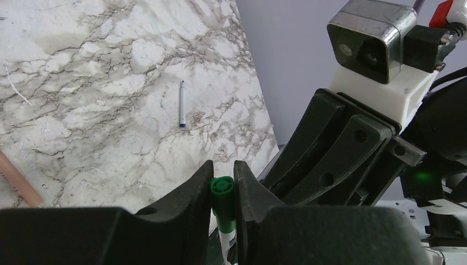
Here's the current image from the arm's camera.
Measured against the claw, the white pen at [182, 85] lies left.
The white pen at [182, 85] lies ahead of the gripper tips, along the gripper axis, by 0.268 m.
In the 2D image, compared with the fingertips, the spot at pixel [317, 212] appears lower.
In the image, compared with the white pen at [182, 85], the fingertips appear lower.
